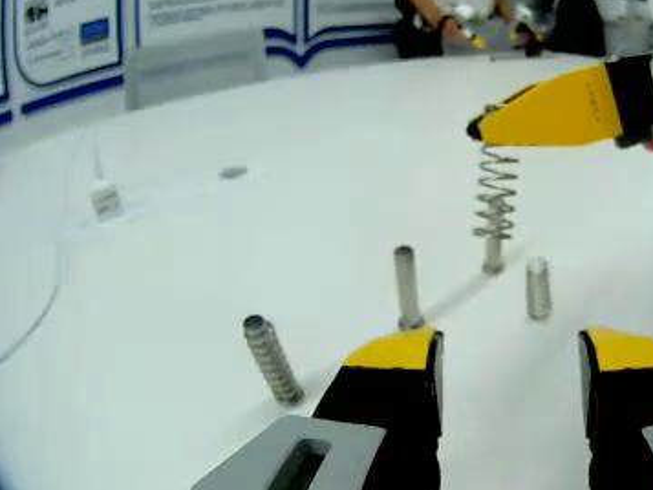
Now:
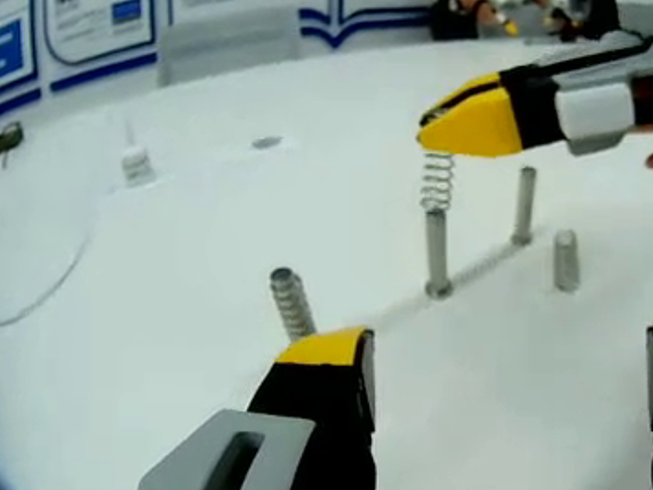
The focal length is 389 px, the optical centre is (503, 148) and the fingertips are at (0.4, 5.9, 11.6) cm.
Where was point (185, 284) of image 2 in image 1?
[162, 327]
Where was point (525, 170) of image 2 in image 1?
[496, 198]
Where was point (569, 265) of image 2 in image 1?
[542, 293]
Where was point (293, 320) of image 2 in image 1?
[269, 366]
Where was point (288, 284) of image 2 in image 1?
[261, 331]
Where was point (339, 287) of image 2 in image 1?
[313, 328]
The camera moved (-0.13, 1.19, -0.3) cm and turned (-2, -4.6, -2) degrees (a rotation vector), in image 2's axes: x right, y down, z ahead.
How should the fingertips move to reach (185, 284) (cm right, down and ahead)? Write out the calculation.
Match in image 1: (162, 327)
Lens distortion: too large to triangulate
Estimated depth ≈ 18.8 cm
Right of the camera ≈ -21.9 cm
Down from the camera ≈ 9.4 cm
From the fingertips = (right, down, depth) - fingertips = (-21.9, 9.4, 18.8) - (0.4, 5.9, 11.6) = (-22.3, 3.5, 7.2) cm
Between the fingers? no
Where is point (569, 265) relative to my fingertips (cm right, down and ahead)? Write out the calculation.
Match in image 1: (542, 293)
Lens distortion: too large to triangulate
Estimated depth ≈ 24.7 cm
Right of the camera ≈ 4.4 cm
Down from the camera ≈ 7.8 cm
From the fingertips = (right, down, depth) - fingertips = (4.4, 7.8, 24.7) - (0.4, 5.9, 11.6) = (4.0, 1.9, 13.1) cm
Between the fingers? no
